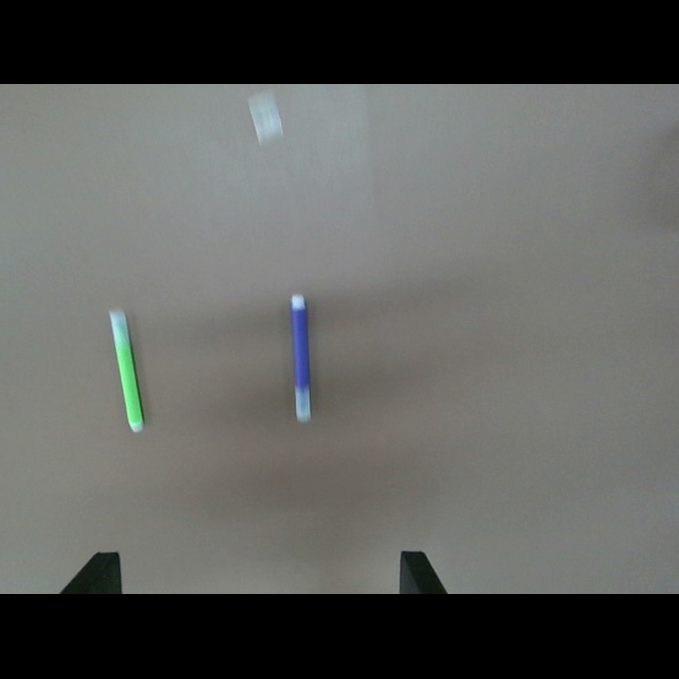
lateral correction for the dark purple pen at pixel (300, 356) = right
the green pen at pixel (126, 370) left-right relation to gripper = left
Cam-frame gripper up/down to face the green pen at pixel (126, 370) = up
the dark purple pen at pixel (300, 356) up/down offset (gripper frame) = 60 millimeters up
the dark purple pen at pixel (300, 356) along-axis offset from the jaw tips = 348 millimeters
